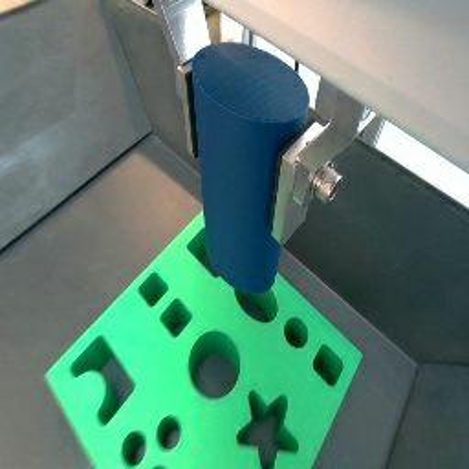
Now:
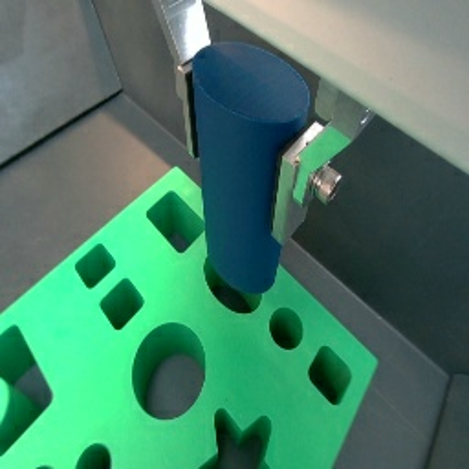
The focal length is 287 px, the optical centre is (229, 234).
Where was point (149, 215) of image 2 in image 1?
[189, 247]
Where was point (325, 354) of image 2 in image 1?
[324, 350]
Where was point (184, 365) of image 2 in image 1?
[219, 361]
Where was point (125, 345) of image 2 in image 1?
[181, 348]
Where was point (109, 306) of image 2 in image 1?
[166, 320]
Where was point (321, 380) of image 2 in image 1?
[322, 369]
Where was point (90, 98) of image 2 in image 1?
[127, 140]
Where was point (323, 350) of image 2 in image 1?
[323, 348]
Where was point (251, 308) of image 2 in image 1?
[270, 319]
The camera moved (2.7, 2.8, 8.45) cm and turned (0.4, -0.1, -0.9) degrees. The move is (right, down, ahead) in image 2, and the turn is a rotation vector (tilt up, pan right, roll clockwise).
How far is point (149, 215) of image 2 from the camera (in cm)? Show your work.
Same point in image 1: (189, 247)
Lens distortion: small
Without the rotation = (189, 247) rotated by (-0.4, 0.1, 0.9) degrees = (189, 248)
Shift in x = 189 - 149 = 40 px
Pixels from centre = 189 - 229 = -40 px
Depth = (focal length · move right - pixels from centre · move ahead) / shift = (287 · 2.7 - (-40) · 8.45) / 40 = (774.9 - (-338)) / 40 = 1112.9 / 40 = 27.8 cm
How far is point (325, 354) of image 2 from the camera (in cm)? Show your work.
Same point in image 1: (324, 350)
Lens distortion: small, but non-square pixels can throw off triangulation
Estimated depth ≈ 22.5 cm
